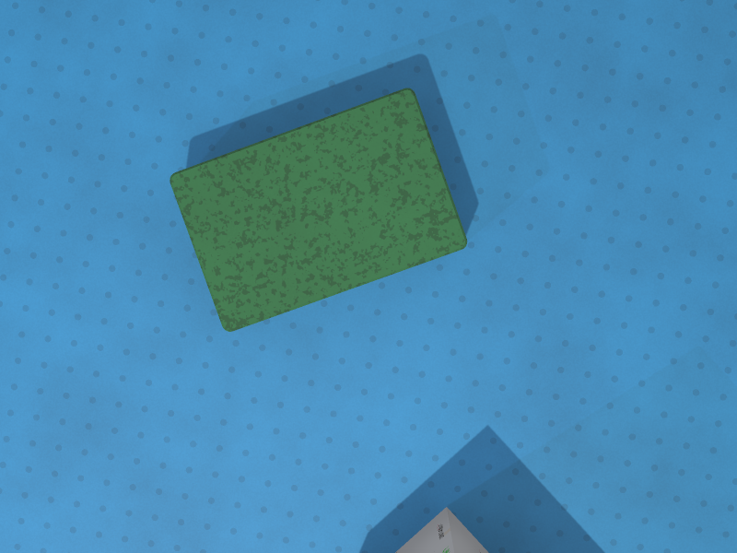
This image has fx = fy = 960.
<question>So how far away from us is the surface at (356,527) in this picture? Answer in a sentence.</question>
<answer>From the viewpoint of this photo, the surface at (356,527) is 44.0 cm away.</answer>
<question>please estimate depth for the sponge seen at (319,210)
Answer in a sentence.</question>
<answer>The distance between the lens and the sponge seen at (319,210) is 40.6 cm.</answer>
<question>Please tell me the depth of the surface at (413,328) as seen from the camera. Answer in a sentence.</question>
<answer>In this image, the depth of the surface at (413,328) is roughly 43.5 cm.</answer>
